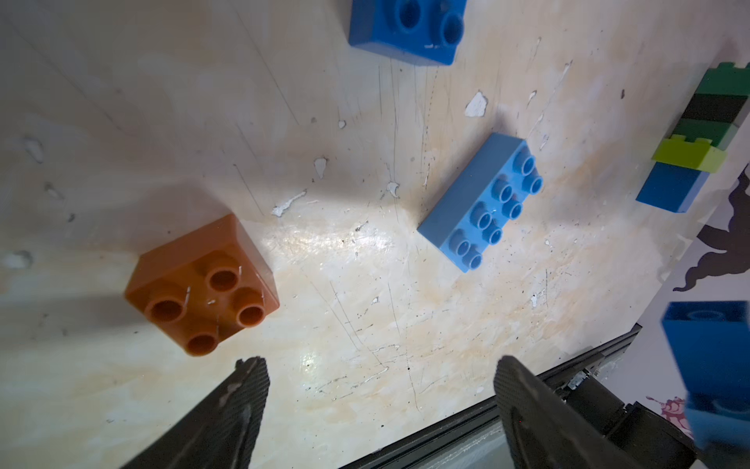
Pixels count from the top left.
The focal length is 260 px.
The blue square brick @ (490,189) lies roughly 0.09 m from the fingertips.
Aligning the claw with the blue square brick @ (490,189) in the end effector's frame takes 0.05 m to the right and 0.05 m up.
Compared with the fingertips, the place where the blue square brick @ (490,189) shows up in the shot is higher.
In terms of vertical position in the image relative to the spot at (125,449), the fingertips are further up.
